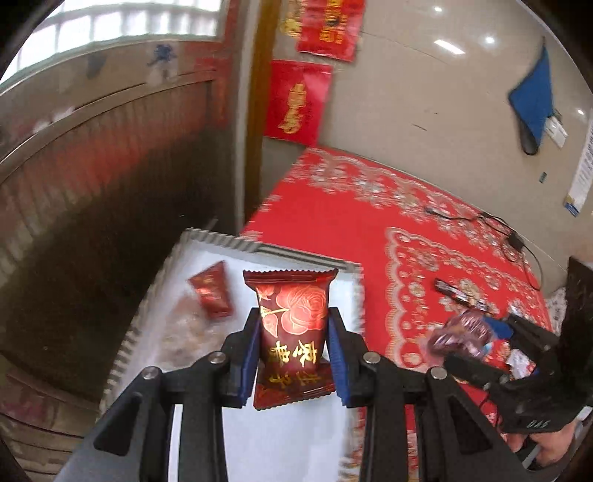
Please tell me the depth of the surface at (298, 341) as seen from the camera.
10.2 centimeters
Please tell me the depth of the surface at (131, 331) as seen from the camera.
17.1 centimeters
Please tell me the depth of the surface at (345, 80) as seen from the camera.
47.6 centimeters
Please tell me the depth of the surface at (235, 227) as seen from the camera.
81.8 centimeters
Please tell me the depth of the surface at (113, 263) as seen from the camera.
29.4 centimeters
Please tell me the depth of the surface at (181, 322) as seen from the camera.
18.1 centimeters
